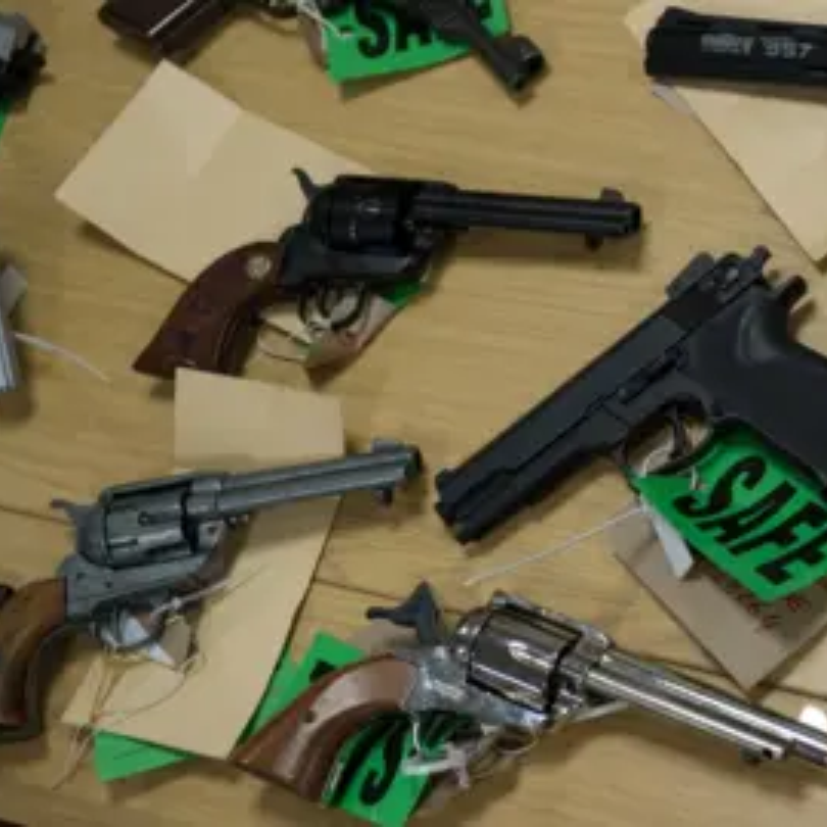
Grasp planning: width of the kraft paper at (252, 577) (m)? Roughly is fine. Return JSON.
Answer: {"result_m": 0.1}
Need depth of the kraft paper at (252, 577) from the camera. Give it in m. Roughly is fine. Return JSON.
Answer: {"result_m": 1.3}
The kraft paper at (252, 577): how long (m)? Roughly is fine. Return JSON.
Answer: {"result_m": 0.2}
